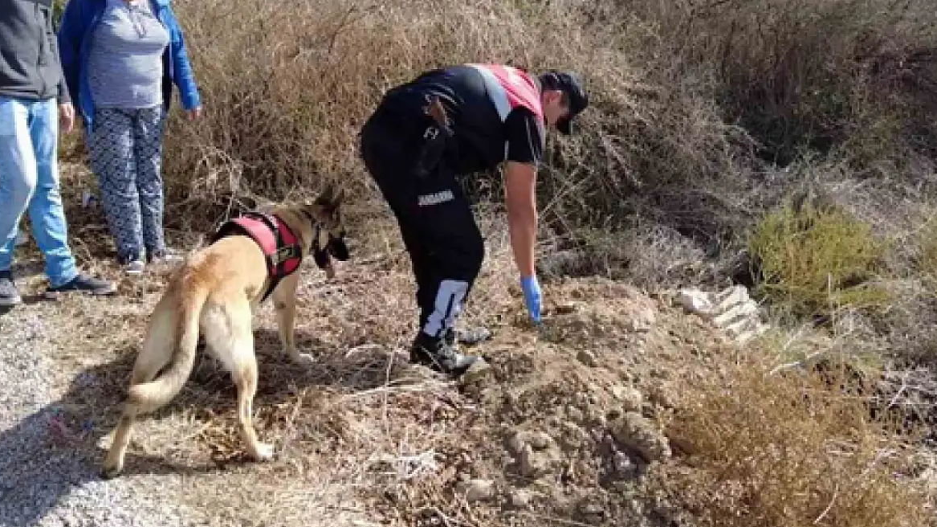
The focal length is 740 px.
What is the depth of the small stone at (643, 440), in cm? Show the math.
Edge pixels: (611, 420), (670, 454)
True size: about 24.7 cm
Size in the image = sqrt((670 - 611)^2 + (454 - 420)^2) = 68 px
Distance = focal length * true size / size in the image = 740 * 24.7 / 68 = 268.8 cm
